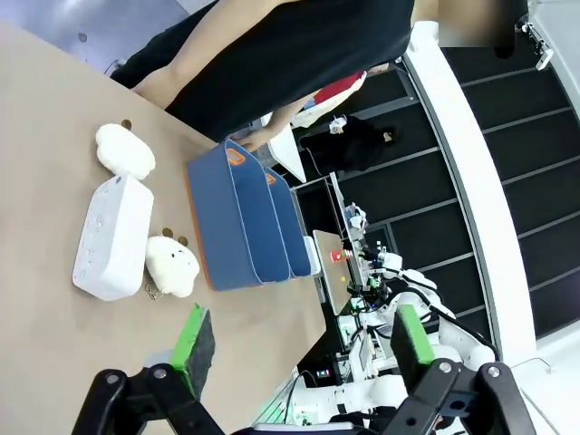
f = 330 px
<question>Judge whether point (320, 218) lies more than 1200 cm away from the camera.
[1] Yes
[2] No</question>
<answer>2</answer>
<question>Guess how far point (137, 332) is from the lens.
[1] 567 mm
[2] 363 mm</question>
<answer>2</answer>
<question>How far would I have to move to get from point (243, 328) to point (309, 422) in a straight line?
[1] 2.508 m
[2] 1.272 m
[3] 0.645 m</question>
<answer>3</answer>
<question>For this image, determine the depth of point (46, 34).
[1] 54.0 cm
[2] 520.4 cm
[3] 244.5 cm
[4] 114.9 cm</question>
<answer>4</answer>
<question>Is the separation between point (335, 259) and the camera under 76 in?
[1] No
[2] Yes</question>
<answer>1</answer>
